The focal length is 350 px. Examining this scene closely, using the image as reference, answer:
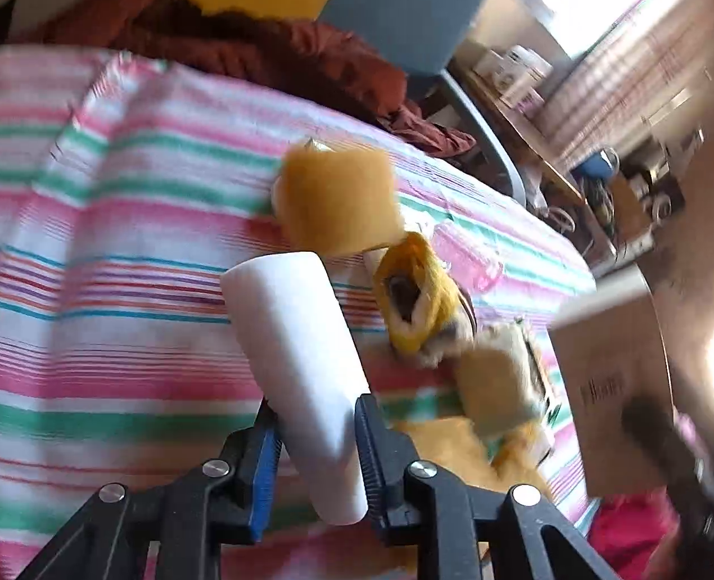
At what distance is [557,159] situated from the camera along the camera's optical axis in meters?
1.184

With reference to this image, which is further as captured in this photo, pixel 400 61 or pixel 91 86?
pixel 400 61

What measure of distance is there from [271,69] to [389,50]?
1.736 ft

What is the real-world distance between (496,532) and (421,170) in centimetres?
35.9

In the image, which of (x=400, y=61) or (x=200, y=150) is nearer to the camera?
(x=200, y=150)

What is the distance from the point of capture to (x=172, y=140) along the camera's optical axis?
0.634 ft

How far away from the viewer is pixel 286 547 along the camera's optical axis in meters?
0.120

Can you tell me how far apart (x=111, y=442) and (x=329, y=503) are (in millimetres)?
91

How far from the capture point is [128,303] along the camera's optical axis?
0.441ft

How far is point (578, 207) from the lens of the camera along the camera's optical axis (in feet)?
4.828

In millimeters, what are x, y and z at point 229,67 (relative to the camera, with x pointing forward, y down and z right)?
(316, -258, -136)

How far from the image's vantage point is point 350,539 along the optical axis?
0.137 meters

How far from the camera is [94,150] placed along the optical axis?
16.4cm

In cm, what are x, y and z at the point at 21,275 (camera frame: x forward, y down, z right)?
(10.7, -1.1, -15.9)

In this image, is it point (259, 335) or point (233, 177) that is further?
point (233, 177)

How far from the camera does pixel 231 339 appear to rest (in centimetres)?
15.7

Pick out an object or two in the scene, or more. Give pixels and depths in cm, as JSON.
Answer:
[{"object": "white sponge block", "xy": [298, 358], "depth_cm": 10.3}, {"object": "yellow rolled cloth", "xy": [412, 296], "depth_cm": 18.4}, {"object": "striped tablecloth", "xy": [102, 267], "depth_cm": 13.5}, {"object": "yellow sponge", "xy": [337, 203], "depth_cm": 16.0}]

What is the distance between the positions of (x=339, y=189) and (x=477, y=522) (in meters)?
0.144
